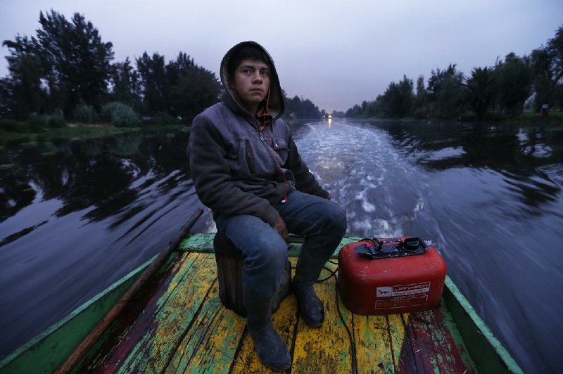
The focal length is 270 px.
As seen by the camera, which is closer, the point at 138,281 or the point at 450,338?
the point at 450,338

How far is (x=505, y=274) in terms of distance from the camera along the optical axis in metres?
3.61

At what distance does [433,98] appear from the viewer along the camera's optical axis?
5412cm

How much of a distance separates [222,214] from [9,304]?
10.3 feet

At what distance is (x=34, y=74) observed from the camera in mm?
29625

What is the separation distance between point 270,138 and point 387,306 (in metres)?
1.58

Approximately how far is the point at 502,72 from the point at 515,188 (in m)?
33.6

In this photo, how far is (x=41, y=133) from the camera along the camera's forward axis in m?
23.7

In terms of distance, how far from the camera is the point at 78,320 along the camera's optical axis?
1.88m

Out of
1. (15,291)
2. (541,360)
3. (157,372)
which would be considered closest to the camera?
(157,372)

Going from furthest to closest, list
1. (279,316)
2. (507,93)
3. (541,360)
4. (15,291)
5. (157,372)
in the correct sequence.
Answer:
(507,93) > (15,291) > (541,360) > (279,316) > (157,372)

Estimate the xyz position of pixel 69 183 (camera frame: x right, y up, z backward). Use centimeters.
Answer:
(-631, 9, -798)

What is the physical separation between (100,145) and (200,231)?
16188 millimetres

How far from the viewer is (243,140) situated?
1962mm

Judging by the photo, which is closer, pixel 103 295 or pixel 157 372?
pixel 157 372

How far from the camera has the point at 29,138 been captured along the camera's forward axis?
68.7 feet

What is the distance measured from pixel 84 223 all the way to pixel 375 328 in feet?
18.2

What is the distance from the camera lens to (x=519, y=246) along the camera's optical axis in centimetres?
416

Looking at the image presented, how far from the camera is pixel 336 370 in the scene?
1630mm

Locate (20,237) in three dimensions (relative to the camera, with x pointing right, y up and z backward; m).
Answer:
(-4.51, -0.87, -4.64)

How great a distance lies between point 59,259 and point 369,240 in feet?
14.6

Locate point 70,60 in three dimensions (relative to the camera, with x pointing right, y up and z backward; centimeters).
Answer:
(-3373, 2015, -4278)

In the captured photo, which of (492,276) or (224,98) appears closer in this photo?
(224,98)
